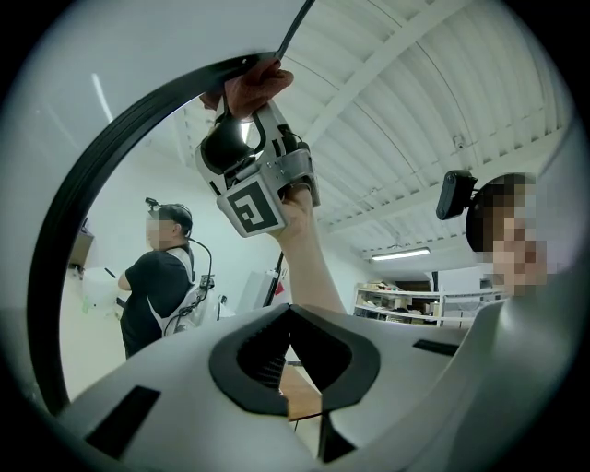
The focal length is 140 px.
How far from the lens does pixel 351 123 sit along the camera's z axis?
41.30 inches

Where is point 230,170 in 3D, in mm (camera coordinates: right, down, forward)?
(-71, -74, 145)

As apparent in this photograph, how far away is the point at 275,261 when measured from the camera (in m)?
2.43

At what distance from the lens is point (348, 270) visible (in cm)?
314.2

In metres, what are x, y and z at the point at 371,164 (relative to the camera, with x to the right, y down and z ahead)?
(0.918, -0.798, 1.365)

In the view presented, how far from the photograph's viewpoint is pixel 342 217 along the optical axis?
2521 millimetres

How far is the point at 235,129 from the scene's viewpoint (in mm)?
145

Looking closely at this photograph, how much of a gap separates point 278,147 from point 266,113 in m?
0.05

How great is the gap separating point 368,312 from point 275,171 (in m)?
3.69

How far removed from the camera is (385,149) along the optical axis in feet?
3.73

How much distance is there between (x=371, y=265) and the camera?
363.7 cm

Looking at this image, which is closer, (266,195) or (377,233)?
(266,195)

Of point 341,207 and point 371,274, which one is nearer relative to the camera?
point 341,207

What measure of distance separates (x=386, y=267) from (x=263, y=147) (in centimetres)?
415.2

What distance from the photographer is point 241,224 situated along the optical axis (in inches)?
6.46

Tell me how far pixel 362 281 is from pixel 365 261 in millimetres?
583

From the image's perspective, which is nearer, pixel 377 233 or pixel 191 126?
pixel 191 126

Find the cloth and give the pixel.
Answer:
(256, 85)
